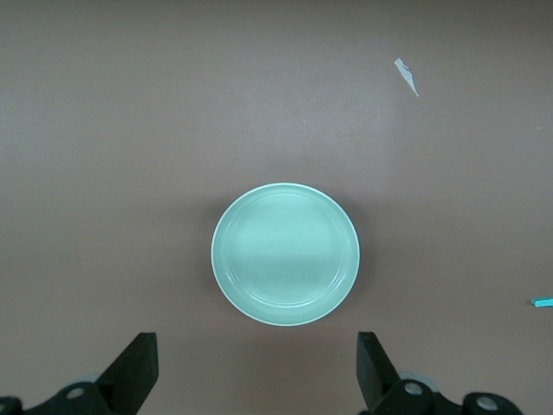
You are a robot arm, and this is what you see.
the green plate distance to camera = 475 mm
